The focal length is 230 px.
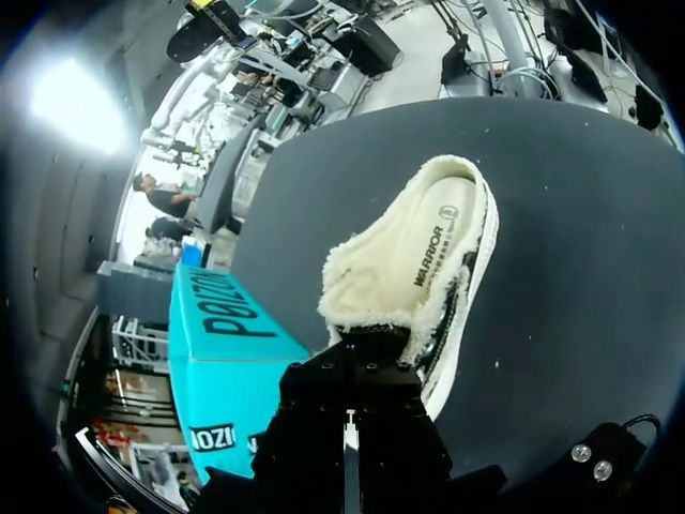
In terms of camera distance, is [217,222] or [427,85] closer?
[217,222]

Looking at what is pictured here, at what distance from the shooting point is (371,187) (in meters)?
0.271

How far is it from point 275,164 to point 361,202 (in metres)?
0.364

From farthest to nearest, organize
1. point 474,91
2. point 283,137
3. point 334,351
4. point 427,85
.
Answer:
point 283,137 > point 427,85 > point 474,91 > point 334,351

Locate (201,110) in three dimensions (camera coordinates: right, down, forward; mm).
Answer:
(-1352, -1404, 1383)

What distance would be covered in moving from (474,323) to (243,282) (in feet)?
1.526

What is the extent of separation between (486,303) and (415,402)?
12.5cm

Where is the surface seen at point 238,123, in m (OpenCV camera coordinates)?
(-1.927, -2.434, 3.033)

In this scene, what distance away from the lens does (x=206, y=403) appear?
0.176m

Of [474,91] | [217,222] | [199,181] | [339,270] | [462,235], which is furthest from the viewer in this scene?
[199,181]

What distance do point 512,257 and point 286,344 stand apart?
278mm

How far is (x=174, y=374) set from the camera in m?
0.385

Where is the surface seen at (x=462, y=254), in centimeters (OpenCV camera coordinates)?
(6.5, -0.5, 11.8)

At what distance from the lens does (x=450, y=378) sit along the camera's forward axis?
0.504ft

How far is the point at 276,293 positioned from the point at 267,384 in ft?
0.543

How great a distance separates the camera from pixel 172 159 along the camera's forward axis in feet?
4.064

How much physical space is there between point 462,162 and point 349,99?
1863 millimetres

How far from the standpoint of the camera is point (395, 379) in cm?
7.6

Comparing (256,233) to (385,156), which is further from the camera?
(256,233)

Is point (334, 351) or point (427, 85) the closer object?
point (334, 351)

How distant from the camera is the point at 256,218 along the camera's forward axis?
50.6 cm

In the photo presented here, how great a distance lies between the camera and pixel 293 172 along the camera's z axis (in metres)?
0.430

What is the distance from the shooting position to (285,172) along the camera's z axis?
1.507 ft
